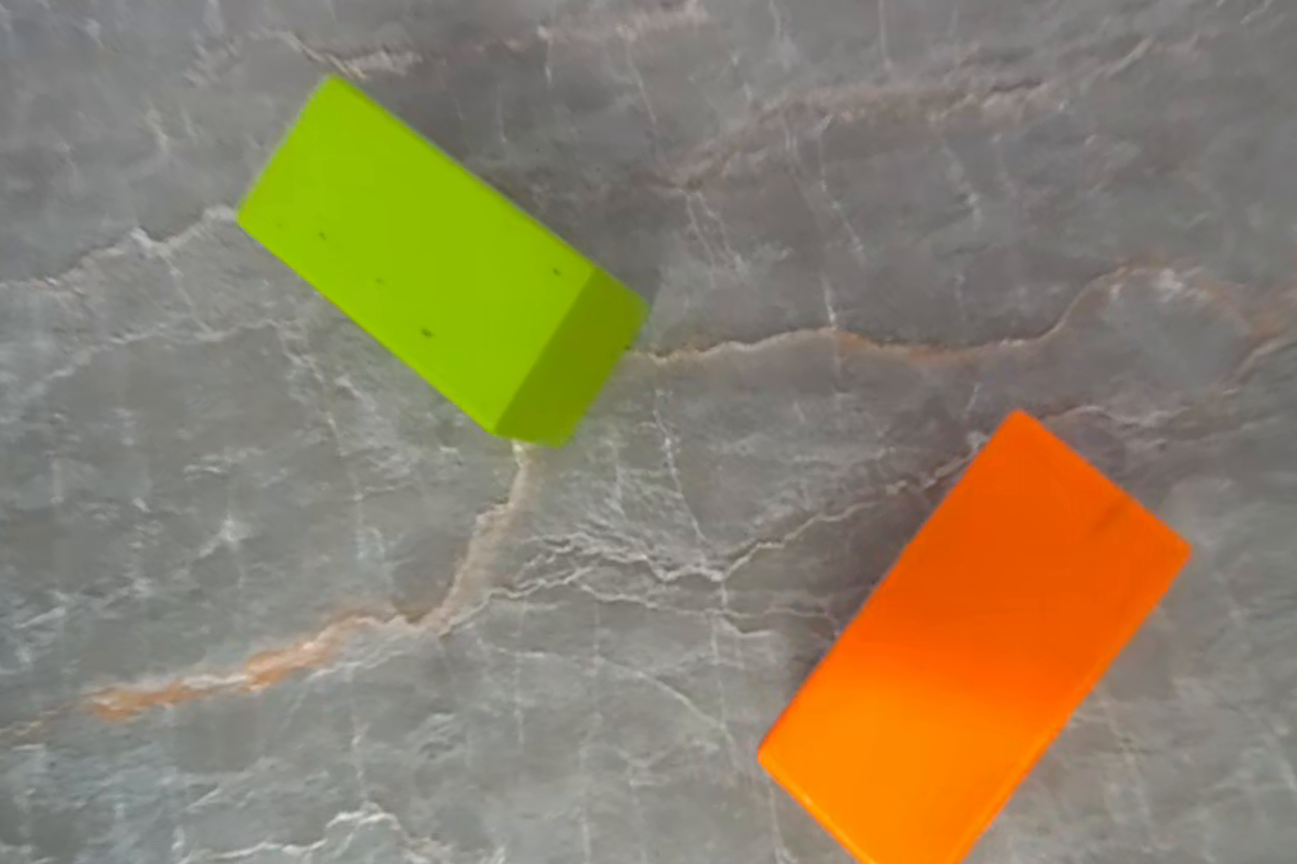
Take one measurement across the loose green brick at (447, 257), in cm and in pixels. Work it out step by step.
Physical span ≈ 3.0 cm
Edge pixels: (383, 346), (496, 192)
Span in the image = √((496 - 383)² + (346 - 192)²) = 191 px
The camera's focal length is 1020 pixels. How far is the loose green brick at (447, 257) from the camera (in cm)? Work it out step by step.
Distance = focal length · physical span / span in the image = 1020 · 3.0 / 191 = 16.0 cm
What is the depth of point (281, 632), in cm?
19.6
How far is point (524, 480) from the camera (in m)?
0.191
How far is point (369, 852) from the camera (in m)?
0.186
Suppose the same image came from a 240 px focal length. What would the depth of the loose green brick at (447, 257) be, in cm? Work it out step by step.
Distance = focal length · physical span / span in the image = 240 · 3.0 / 191 = 3.8 cm
